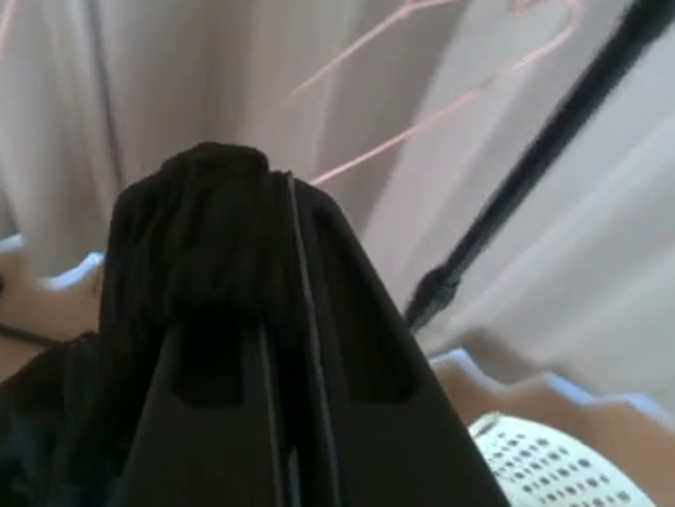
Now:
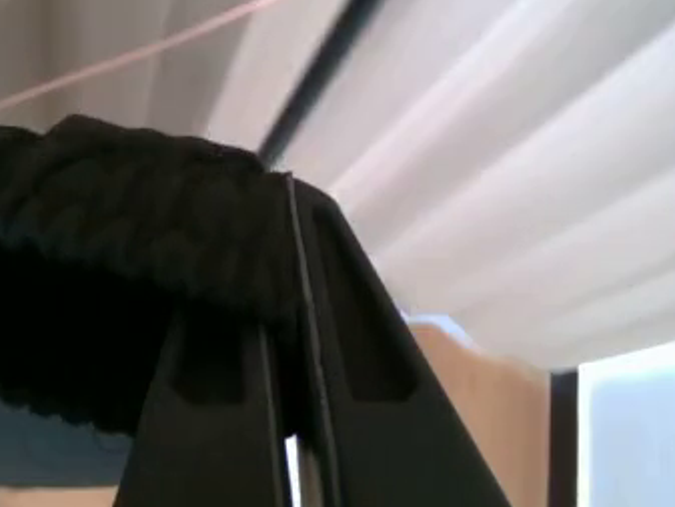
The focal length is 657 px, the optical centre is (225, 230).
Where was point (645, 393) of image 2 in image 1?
out of view
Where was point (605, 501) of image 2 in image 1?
out of view
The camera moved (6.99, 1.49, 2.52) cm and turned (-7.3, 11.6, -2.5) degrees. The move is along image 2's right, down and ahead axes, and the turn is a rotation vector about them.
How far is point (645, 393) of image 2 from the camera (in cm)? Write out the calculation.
Match in image 1: out of view, so can't triangulate
Depth ≈ 130.9 cm
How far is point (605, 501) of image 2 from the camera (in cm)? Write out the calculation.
Match in image 1: out of view, so can't triangulate
Depth ≈ 132.4 cm
